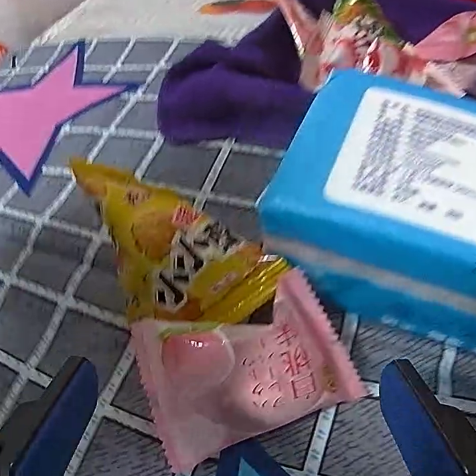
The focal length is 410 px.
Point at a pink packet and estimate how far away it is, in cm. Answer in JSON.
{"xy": [218, 384], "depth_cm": 12.9}
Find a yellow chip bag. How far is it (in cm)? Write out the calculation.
Location: (181, 264)
Edge pixels: (128, 299), (188, 201)
Span in the image = √((188 - 128)² + (299 - 201)²) = 115 px
Physical span ≈ 4.3 cm
Distance = focal length × physical span / span in the image = 410 × 4.3 / 115 = 15.3 cm
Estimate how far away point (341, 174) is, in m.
0.13
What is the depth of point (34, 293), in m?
0.19
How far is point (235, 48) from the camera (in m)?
0.22
